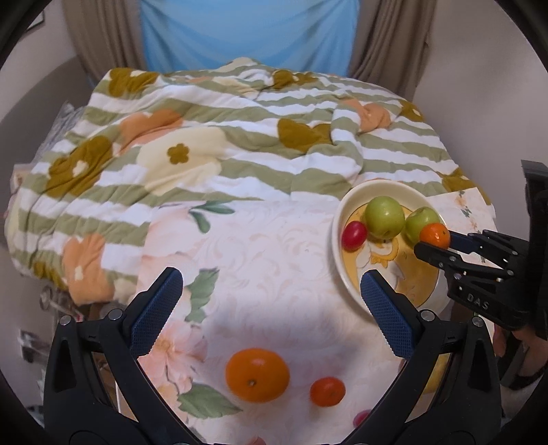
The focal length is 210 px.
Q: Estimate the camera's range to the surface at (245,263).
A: approximately 241 mm
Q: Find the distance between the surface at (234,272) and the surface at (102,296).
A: approximately 451 mm
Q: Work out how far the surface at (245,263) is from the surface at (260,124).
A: approximately 498 mm
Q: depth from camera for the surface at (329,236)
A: approximately 264 mm
